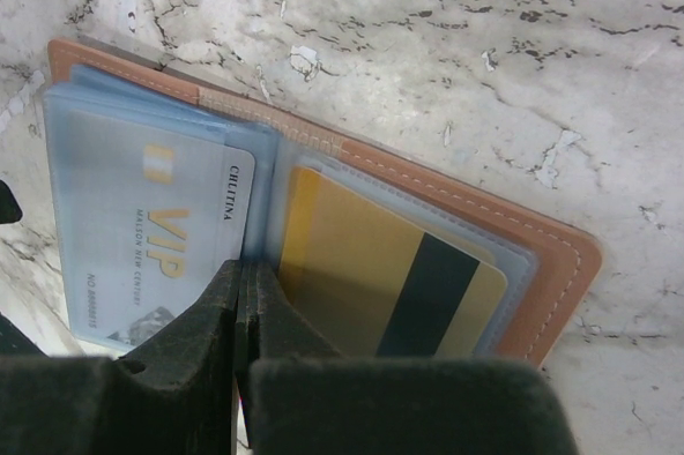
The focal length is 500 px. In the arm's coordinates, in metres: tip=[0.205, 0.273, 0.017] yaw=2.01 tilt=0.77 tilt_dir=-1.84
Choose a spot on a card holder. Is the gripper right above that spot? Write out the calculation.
Card holder: pixel (563, 248)
Spot straight below the gripper: (260, 261)
Error right in the image: about 0.078 m
Error up in the image: about 0.029 m
Image right, in the arm's axes = (cos(yaw), sin(yaw)) = (cos(2.01), sin(2.01)) = (-0.425, 0.905)
Image up, in the arm's axes = (-sin(yaw), cos(yaw)) = (-0.905, -0.425)
Move = error right * image right + error up * image up = 0.078 * (-0.425, 0.905) + 0.029 * (-0.905, -0.425) = (-0.059, 0.058) m
New position = tip + move = (0.205, 0.273) + (-0.059, 0.058) = (0.146, 0.331) m
Distance to move = sqrt((-0.059)^2 + 0.058^2) = 0.083 m
Lined up (within 0.02 m)? 0.083 >= 0.02, so no
